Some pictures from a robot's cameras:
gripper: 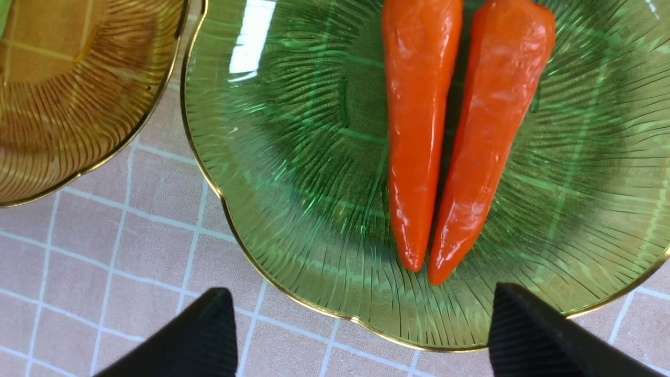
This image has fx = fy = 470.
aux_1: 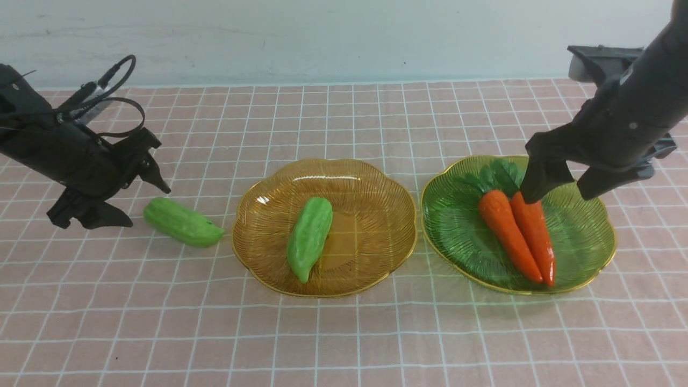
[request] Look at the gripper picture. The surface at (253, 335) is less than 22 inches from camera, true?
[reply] Yes.
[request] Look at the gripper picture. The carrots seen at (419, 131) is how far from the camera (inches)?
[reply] 9.3
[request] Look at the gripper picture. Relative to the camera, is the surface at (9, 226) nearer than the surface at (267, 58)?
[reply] No.
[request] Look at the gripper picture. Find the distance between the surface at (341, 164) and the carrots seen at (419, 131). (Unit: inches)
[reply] 2.2
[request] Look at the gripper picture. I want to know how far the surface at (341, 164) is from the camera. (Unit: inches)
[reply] 10.7
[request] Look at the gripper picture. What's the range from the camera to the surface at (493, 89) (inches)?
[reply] 8.8
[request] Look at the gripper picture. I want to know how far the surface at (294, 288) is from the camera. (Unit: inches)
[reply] 9.8
